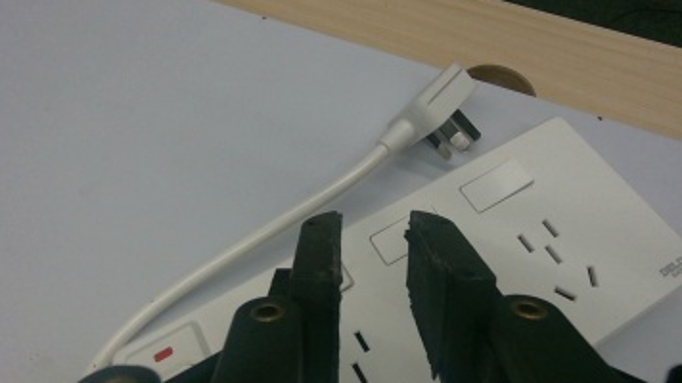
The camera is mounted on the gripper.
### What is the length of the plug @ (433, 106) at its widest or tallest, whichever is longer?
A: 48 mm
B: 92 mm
A

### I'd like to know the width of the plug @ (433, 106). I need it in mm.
16 mm

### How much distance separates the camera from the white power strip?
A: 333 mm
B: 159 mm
B

